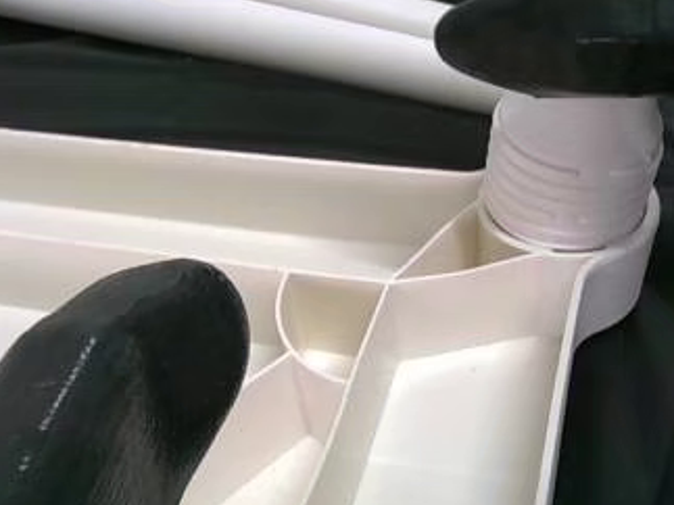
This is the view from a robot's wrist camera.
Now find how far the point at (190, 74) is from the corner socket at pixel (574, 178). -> 19.8 centimeters
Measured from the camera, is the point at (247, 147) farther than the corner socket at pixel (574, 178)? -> yes
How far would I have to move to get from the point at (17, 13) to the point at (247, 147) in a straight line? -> 15.1 centimeters
